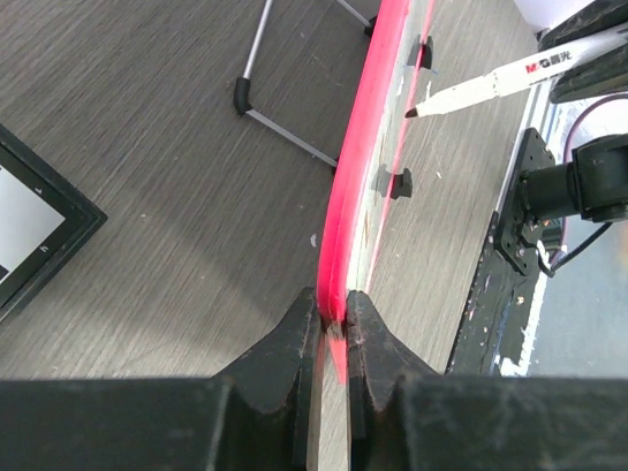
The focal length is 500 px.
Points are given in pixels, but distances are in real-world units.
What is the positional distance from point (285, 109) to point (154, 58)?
0.339 ft

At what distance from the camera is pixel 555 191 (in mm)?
555

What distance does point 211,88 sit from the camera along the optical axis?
1.148ft

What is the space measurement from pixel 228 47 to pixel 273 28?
0.165 feet

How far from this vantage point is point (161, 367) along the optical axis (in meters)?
0.30

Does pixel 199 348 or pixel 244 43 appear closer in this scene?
pixel 199 348

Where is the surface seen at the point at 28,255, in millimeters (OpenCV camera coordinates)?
(-138, 10, 247)

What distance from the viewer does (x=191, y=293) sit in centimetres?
31.8

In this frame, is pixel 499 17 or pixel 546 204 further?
pixel 499 17

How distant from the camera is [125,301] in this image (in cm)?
29.1

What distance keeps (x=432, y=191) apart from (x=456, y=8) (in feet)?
0.80

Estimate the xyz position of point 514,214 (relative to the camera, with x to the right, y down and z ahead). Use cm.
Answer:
(23.5, -2.4, 57.0)

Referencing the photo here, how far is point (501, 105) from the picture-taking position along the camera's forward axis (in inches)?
24.16

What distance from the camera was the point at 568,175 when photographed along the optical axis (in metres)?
0.55

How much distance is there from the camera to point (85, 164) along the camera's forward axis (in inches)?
11.39

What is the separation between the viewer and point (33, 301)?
26.3 cm

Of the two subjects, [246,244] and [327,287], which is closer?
[327,287]

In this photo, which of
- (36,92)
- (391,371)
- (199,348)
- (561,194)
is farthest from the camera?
(561,194)

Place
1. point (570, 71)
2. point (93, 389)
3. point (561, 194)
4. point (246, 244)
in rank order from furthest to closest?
point (561, 194), point (246, 244), point (570, 71), point (93, 389)

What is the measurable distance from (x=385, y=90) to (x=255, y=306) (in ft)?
0.83

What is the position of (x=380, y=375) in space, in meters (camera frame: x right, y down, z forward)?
(0.011, 0.023, 0.081)

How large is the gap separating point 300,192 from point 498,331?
28.7 centimetres

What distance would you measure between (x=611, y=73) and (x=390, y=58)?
0.09 meters
